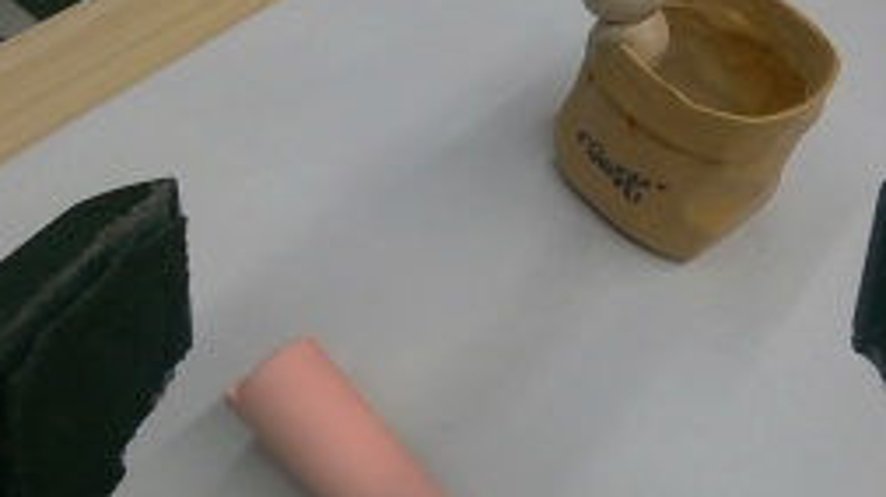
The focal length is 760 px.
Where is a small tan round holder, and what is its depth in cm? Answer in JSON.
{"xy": [681, 131], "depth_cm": 23.5}
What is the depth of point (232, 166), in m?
0.30
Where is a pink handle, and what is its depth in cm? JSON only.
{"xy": [299, 400], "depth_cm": 20.7}
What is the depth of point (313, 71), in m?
0.34
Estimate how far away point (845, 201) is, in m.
0.30
